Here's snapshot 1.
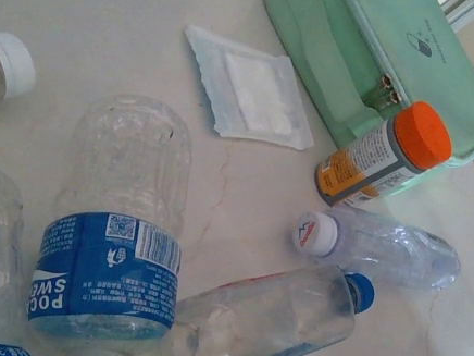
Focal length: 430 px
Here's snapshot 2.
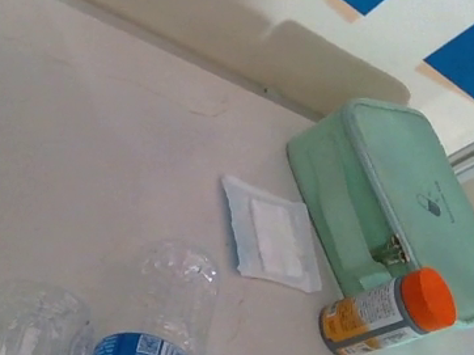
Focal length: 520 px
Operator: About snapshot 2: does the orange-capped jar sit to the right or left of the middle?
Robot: right
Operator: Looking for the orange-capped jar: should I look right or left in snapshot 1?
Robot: right
